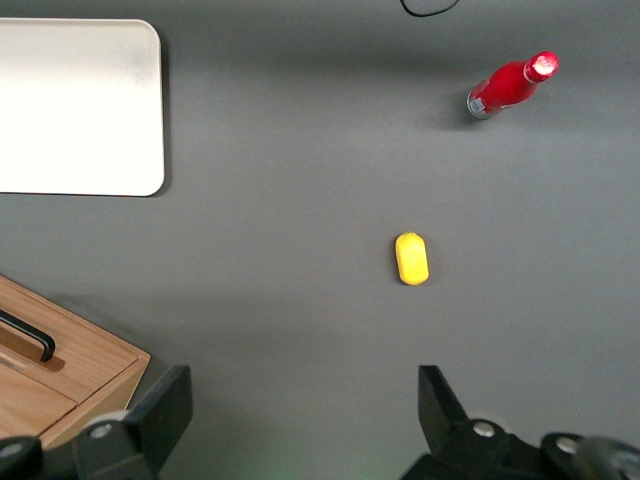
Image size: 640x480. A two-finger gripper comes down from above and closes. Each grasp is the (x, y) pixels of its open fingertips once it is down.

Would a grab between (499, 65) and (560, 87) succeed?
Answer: Yes

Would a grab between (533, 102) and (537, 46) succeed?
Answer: Yes

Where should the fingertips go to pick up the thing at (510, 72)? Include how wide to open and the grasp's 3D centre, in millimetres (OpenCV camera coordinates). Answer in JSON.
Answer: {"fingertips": [[515, 56], [536, 98]], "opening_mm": 52, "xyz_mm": [228, -185, 433]}

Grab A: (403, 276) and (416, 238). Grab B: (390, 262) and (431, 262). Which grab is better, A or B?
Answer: B

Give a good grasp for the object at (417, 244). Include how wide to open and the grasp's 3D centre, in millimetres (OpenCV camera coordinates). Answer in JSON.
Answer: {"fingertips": [[389, 260], [429, 254]], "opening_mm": 63, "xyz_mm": [134, 27, 607]}

